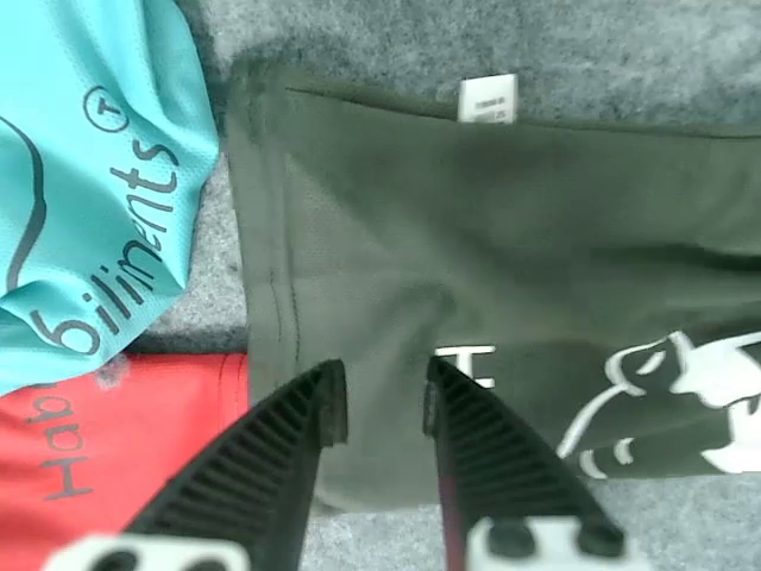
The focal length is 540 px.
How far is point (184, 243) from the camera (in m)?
0.177
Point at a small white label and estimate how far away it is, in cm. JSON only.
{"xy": [490, 98], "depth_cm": 17.4}
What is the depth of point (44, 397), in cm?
18.8
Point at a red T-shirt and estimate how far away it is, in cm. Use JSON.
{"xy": [120, 440], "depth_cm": 19.5}
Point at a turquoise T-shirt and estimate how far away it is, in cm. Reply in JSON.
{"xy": [83, 190], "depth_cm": 16.5}
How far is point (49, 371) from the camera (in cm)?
17.0
